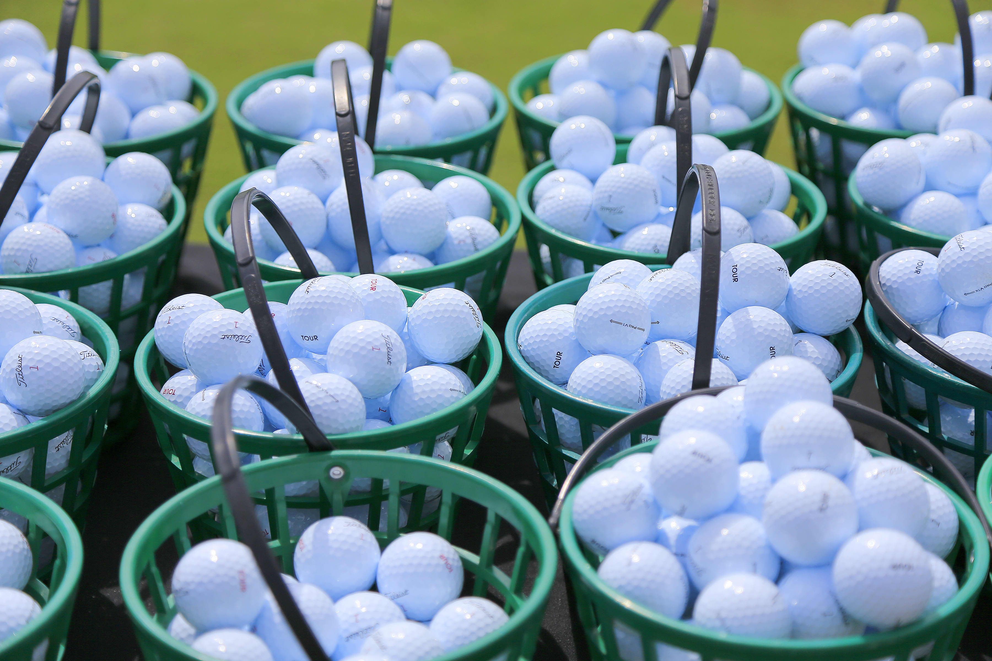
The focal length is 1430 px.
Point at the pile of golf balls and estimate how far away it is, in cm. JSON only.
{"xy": [768, 519], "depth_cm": 64.6}
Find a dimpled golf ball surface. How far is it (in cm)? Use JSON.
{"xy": [883, 578], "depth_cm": 61.4}
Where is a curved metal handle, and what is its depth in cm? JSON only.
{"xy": [255, 279], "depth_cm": 69.7}
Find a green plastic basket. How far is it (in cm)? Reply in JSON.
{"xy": [296, 443], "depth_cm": 70.7}
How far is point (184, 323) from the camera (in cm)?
78.8
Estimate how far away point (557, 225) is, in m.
0.952
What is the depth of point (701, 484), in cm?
65.2
